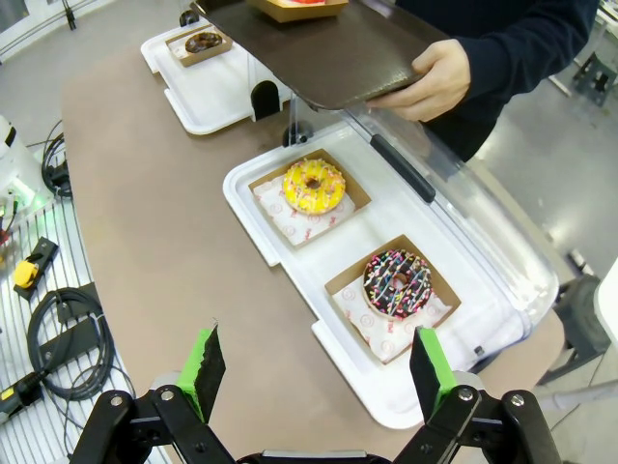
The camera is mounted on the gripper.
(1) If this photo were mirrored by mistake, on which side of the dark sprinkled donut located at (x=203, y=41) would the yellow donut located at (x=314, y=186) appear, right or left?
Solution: Left.
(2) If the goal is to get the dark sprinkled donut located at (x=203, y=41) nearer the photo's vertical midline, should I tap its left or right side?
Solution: Left.
